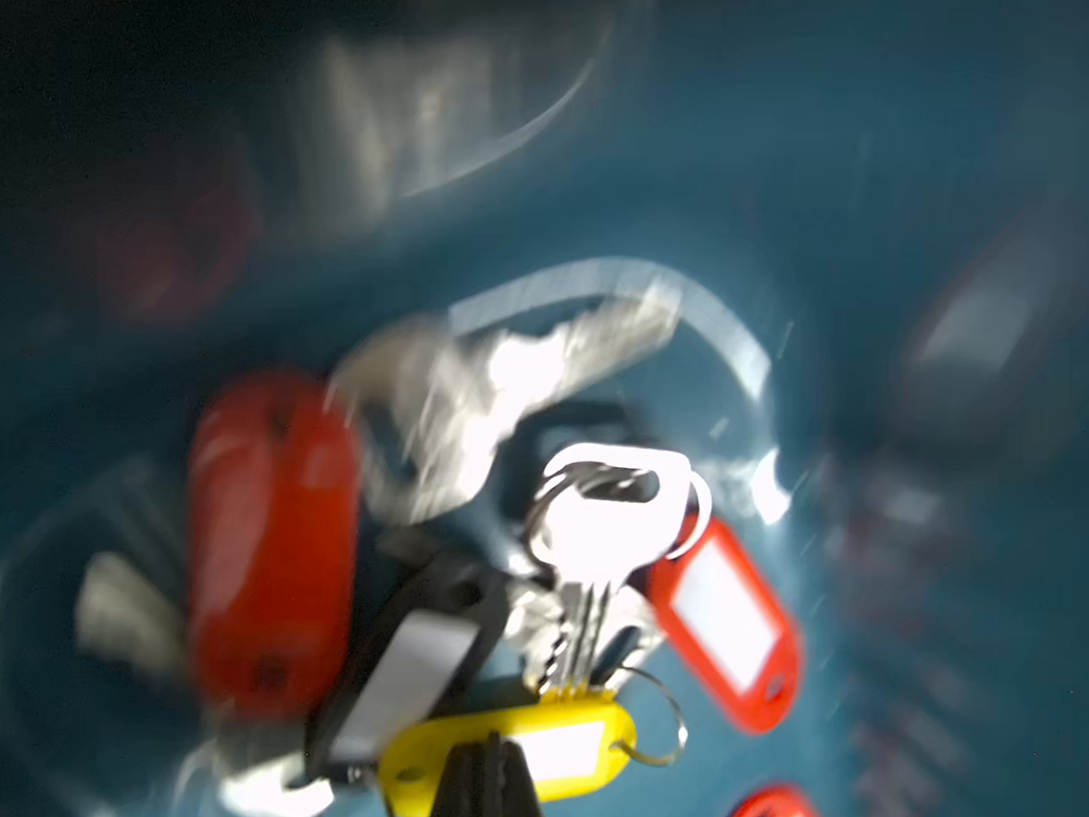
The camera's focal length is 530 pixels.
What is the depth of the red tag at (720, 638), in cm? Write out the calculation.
True size ≈ 2.0 cm
Edges: (686, 662), (776, 600)
Apparent size = sqrt((776 - 686)^2 + (662 - 600)^2) = 109 px
Distance = focal length * true size / apparent size = 530 * 2.0 / 109 = 9.7 cm
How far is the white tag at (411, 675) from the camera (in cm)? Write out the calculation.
True size ≈ 2.8 cm
Edges: (360, 761), (448, 615)
Apparent size = sqrt((448 - 360)^2 + (761 - 615)^2) = 170 px
Distance = focal length * true size / apparent size = 530 * 2.8 / 170 = 8.7 cm
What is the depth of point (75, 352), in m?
0.065
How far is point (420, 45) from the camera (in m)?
0.064
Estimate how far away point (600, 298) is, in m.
0.077
